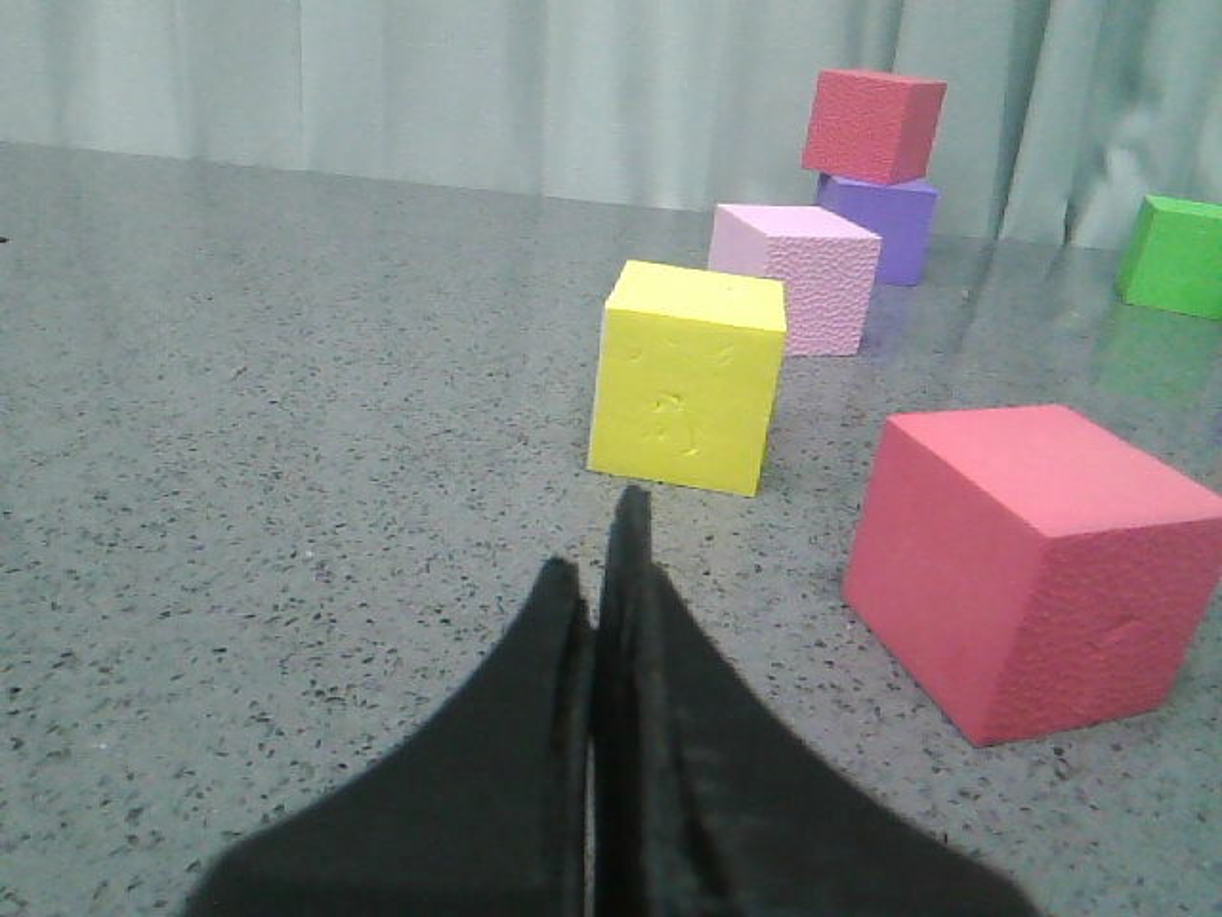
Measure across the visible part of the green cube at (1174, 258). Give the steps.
Physical size ≈ 7.0 cm
Edge pixels: (1166, 311), (1184, 199)
Size in the image = √((1184 - 1166)² + (311 - 199)²) = 113 px
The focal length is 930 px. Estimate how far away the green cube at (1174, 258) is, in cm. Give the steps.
Depth = focal length × physical size / size in the image = 930 × 7.0 / 113 = 57.6 cm
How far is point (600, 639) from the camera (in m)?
0.119
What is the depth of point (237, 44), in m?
0.686
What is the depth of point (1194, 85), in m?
0.710
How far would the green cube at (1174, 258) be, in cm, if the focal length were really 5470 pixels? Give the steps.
Depth = focal length × physical size / size in the image = 5470 × 7.0 / 113 = 338.8 cm
